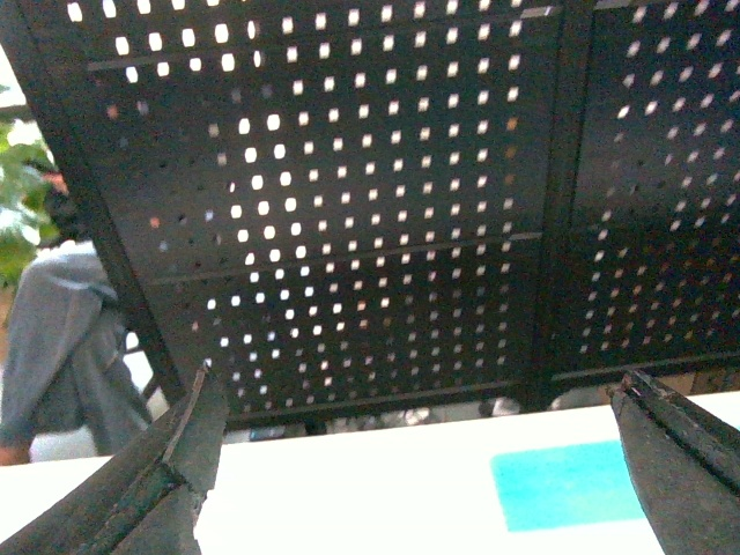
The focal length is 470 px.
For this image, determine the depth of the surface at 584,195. around 65.2 centimetres
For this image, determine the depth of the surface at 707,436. around 7.6 centimetres
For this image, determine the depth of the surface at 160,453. around 7.4 centimetres
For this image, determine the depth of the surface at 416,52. around 53.5 centimetres
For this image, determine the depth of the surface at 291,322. around 68.7 centimetres
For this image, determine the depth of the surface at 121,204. around 60.3 centimetres
